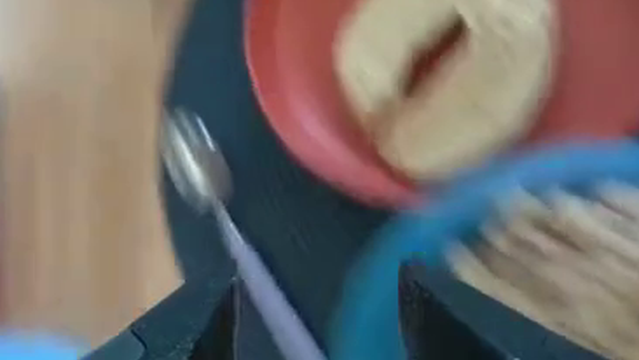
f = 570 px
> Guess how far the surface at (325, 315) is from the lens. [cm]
27.5 centimeters
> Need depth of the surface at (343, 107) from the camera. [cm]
28.5 centimeters
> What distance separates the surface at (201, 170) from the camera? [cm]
30.7 centimeters
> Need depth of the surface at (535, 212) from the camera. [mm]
213 millimeters
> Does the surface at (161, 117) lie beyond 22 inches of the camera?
nope
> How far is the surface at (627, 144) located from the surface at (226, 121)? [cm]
19.6 centimeters
